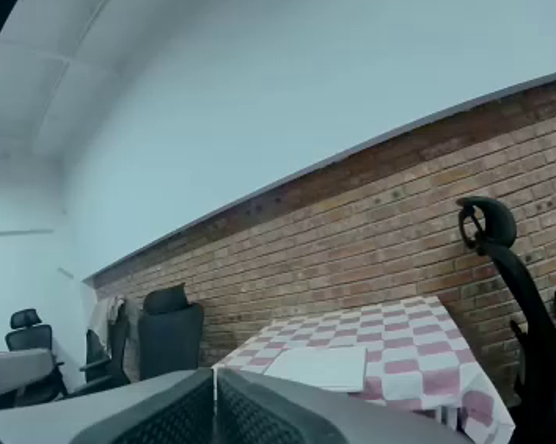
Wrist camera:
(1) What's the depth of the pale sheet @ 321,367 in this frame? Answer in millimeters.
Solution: 607
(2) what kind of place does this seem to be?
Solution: it seems to be an indoor room with office chairs, a bit like an office or workspace.
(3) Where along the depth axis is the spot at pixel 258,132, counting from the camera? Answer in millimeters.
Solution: 1170
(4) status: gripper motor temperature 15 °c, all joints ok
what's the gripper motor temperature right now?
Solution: the gripper motor is at 15 °c.
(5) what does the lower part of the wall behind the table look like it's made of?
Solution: it looks like it's made of brick.
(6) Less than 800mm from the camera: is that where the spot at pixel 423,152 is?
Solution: No.
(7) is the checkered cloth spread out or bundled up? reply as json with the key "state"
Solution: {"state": "spread out"}
